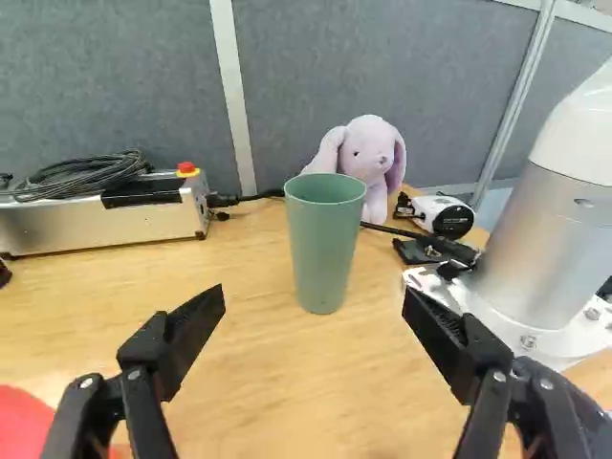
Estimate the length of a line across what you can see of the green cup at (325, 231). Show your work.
Real size ≈ 17.9 cm
Endpoints: (325, 174), (325, 313)
Size in pixels = 313 - 174 = 139 px
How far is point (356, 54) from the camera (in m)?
0.542
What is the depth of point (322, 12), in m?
0.486
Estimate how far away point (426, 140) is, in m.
0.708
